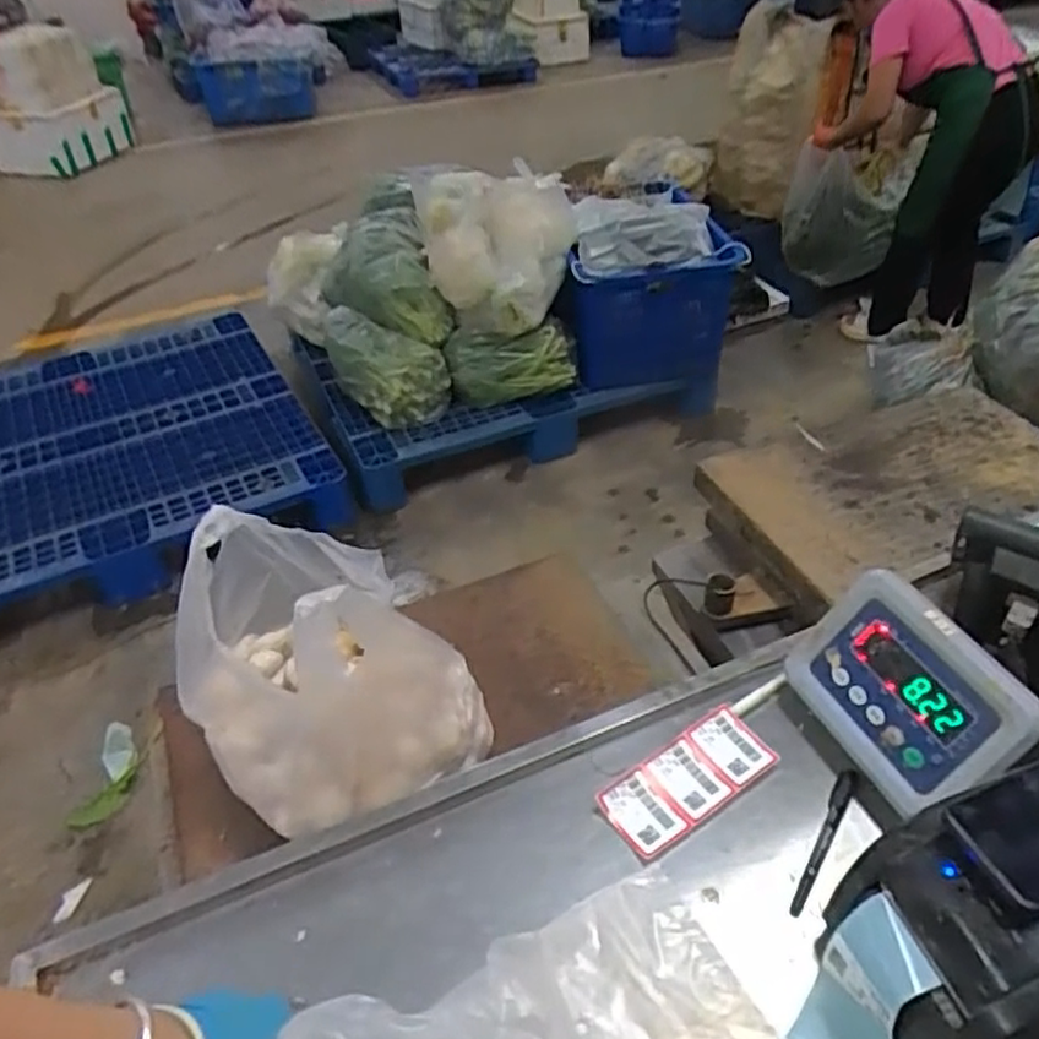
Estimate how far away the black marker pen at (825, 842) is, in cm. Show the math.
Edges: (852, 769), (792, 918)
Physical size across the view ≈ 13.2 cm
Apparent size = √((852 − 792)² + (918 − 769)²) = 161 px
Focal length ≈ 840 px
Distance from the camera = focal length × physical size ÷ apparent size = 840 × 13.2 ÷ 161 = 68.9 cm
